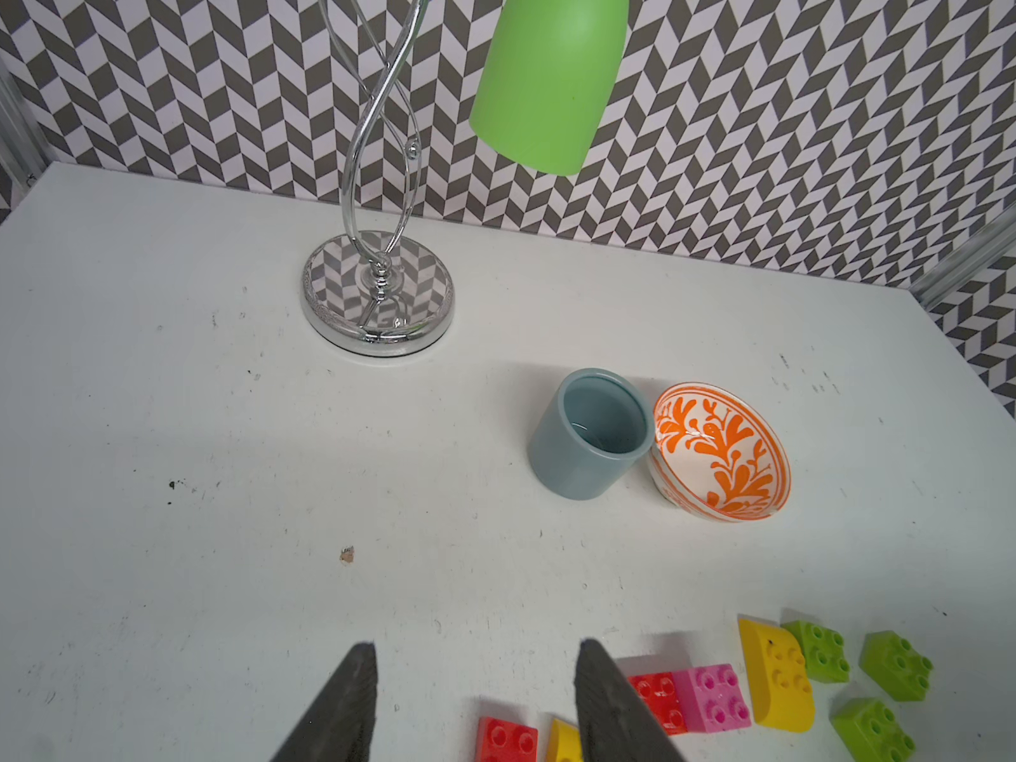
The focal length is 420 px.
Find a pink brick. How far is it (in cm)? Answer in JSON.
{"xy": [712, 705], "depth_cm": 25.5}
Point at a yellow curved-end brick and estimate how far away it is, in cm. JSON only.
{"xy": [783, 705], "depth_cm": 28.4}
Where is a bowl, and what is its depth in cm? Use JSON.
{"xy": [720, 467], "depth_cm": 37.6}
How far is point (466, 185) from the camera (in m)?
0.503
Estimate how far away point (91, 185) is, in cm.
44.7
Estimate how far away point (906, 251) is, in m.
0.624
